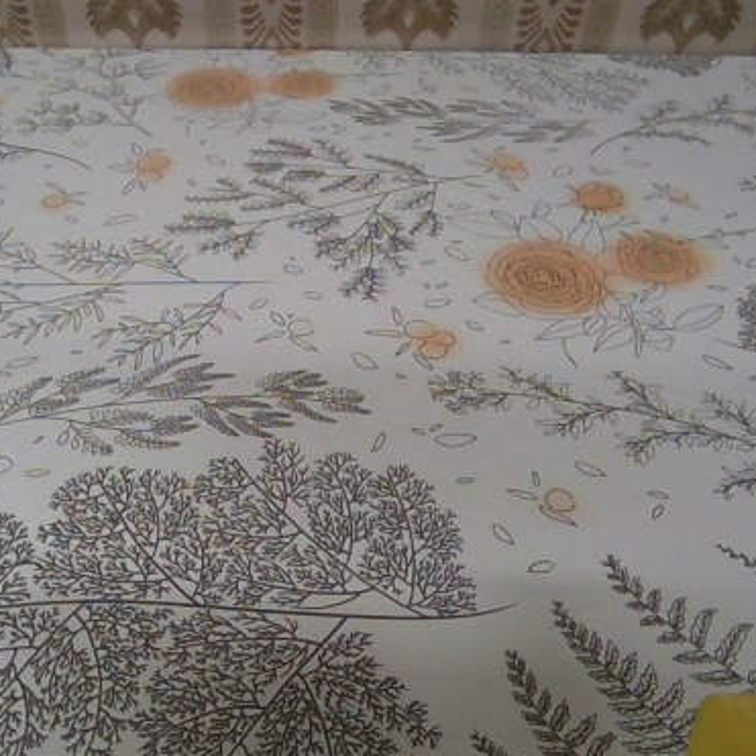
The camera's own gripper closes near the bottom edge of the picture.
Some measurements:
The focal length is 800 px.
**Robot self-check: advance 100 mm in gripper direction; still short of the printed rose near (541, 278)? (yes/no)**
Yes

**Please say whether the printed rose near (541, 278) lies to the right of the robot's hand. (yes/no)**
Yes

